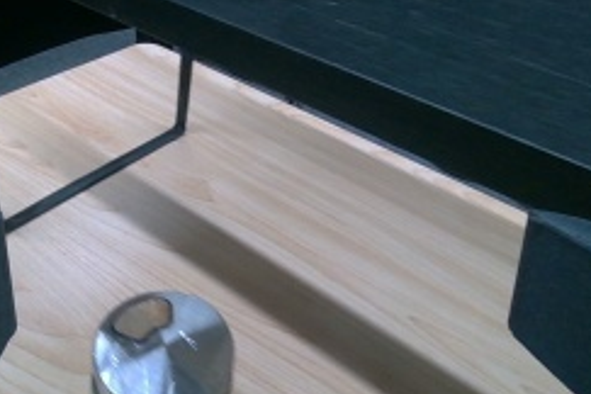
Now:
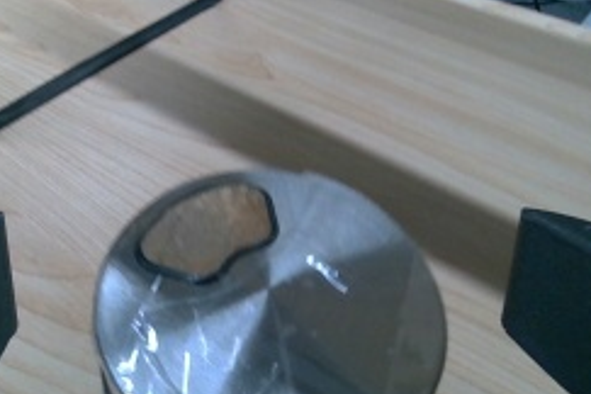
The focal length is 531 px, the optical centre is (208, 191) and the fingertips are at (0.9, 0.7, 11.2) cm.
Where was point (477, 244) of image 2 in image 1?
[329, 327]
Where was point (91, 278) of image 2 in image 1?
[78, 337]
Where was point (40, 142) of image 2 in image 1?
[46, 239]
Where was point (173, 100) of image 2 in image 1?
[141, 213]
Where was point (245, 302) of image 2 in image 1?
[154, 350]
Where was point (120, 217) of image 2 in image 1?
[98, 296]
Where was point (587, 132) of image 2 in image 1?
[419, 254]
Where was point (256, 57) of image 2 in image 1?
[203, 182]
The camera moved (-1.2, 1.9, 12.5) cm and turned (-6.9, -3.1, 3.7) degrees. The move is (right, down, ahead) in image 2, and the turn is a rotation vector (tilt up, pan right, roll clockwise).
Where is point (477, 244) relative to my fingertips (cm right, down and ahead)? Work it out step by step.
In image 1: (329, 327)
Lens distortion: small
Corrected for the turn = (329, 327) rotated by (6.9, 3.1, -3.7) degrees = (363, 253)
Disparity in x = 363 - 477 = -114 px
Pixels from centre = 363 - 208 = 155 px
Depth = (focal length × move right - pixels from centre × move ahead) / disparity = (531 × (-1.2) - 155 × 12.5) / (-114) = (-637.2 - 1937.5) / (-114) = -2574.7 / (-114) = 22.6 cm
Right of the camera ≈ 11.6 cm
Down from the camera ≈ 2.3 cm
Offset = (right, down, depth) - fingertips = (11.6, 2.3, 22.6) - (0.9, 0.7, 11.2) = (10.7, 1.6, 11.4) cm
Would the fingertips close on that exact spot? no
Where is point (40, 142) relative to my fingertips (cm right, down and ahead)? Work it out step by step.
In image 1: (46, 239)
Lens distortion: small
Corrected for the turn = (46, 239) rotated by (6.9, 3.1, -3.7) degrees = (79, 184)
Disparity in y = 184 - 142 = 42 px
Pixels from centre = 184 - 191 = -7 px
Depth = (focal length × move down - pixels from centre × move ahead) / disparity = (531 × 1.9 - (-7) × 12.5) / 42 = (1008.9 - (-87.5)) / 42 = 1096.4 / 42 = 26.1 cm
Right of the camera = (x - centre x) × depth / focal length = (40 - 208) × 26.1 / 531 = -8.3 cm
Down from the camera = (y - centre y) × depth / focal length = (142 - 191) × 26.1 / 531 = -2.4 cm
Offset = (right, down, depth) - fingertips = (-8.3, -2.4, 26.1) - (0.9, 0.7, 11.2) = (-9.2, -3.1, 14.9) cm
Would the fingertips close on that exact spot? no
